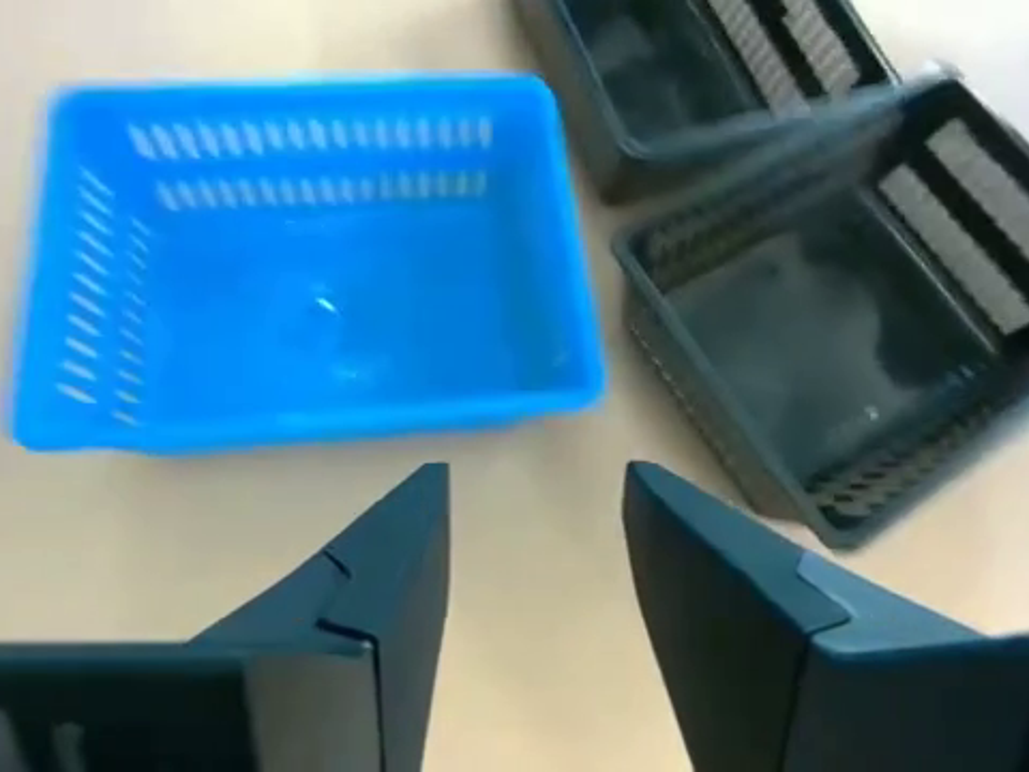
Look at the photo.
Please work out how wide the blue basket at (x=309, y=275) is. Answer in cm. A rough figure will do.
15 centimeters
